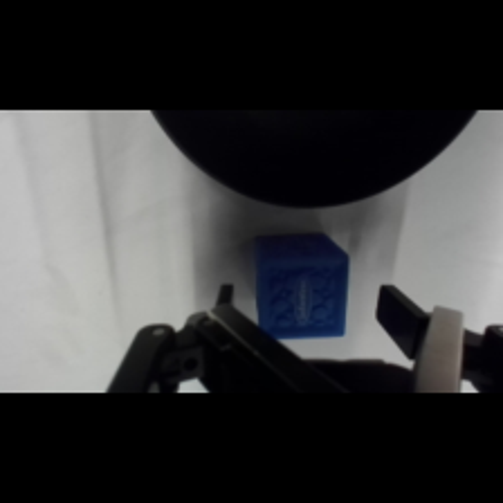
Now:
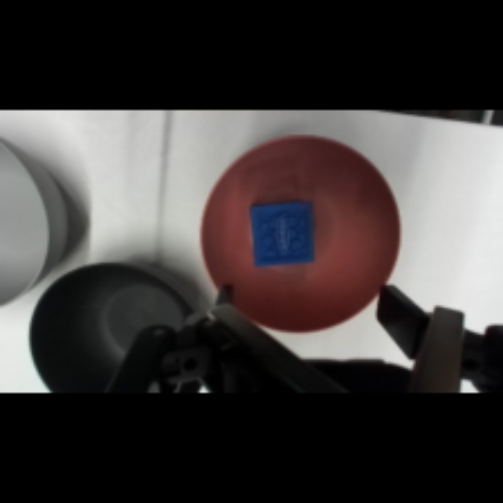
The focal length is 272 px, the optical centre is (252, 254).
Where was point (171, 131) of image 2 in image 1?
out of view
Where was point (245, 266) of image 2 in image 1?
out of view
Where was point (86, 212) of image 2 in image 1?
out of view
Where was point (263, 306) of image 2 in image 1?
out of view
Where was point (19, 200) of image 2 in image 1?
out of view
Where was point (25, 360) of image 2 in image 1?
[86, 168]
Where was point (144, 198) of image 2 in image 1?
out of view
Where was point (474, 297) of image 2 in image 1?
out of view
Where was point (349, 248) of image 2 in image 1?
out of view
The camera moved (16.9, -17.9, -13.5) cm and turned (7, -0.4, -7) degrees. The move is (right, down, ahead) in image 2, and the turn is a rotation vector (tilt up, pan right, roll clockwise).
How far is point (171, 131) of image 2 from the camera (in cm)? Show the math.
In image 1: out of view, so can't triangulate
Estimated depth ≈ 27.7 cm
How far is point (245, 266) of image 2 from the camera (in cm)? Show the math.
In image 1: out of view, so can't triangulate
Estimated depth ≈ 29.0 cm
